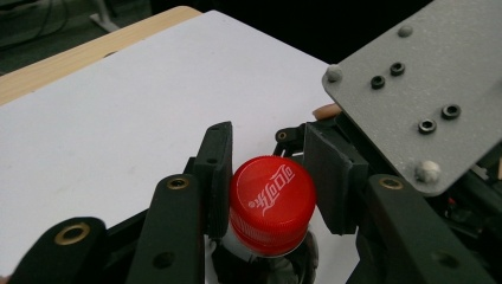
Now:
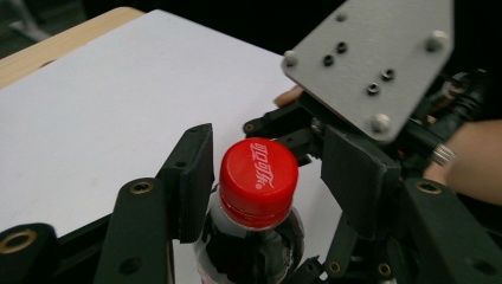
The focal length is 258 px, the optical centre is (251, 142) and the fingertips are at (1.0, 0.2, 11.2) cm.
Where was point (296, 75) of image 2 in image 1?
[337, 93]
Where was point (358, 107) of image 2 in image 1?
[403, 145]
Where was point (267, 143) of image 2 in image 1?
[290, 165]
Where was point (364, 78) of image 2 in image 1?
[417, 111]
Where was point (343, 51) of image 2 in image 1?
[399, 74]
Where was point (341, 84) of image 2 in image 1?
[388, 113]
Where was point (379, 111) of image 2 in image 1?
[429, 156]
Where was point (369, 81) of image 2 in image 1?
[424, 115]
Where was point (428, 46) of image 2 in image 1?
out of view
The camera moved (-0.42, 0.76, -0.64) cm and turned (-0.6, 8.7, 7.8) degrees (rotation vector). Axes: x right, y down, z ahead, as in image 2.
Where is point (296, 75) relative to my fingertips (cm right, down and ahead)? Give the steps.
Match in image 1: (337, 93)
Lens distortion: small
Corrected for the turn = (337, 93) rotated by (0.6, -8.7, -7.8) degrees = (288, 84)
Parallax in y = 84 - 75 = 9 px, too small to triangulate
Depth ≈ 13.5 cm
Right of the camera = (x - centre x) × depth / focal length = (296 - 251) × 13.5 / 258 = 2.4 cm
Down from the camera = (y - centre y) × depth / focal length = (75 - 142) × 13.5 / 258 = -3.5 cm
Offset = (right, down, depth) - fingertips = (2.4, -3.5, 13.5) - (1.0, 0.2, 11.2) = (1.4, -3.7, 2.3) cm
Between the fingers? no
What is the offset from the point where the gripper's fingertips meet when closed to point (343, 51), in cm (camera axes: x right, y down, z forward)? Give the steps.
Match in image 1: (399, 74)
Lens distortion: small
Corrected for the turn = (399, 74) rotated by (0.6, -8.7, -7.8) degrees = (341, 60)
Parallax in y = 60 - 51 = 9 px, too small to triangulate
Depth ≈ 13.2 cm
Right of the camera = (x - centre x) × depth / focal length = (343 - 251) × 13.2 / 258 = 4.7 cm
Down from the camera = (y - centre y) × depth / focal length = (51 - 142) × 13.2 / 258 = -4.7 cm
Offset = (right, down, depth) - fingertips = (4.7, -4.7, 13.2) - (1.0, 0.2, 11.2) = (3.7, -4.9, 2.0) cm
Between the fingers? no
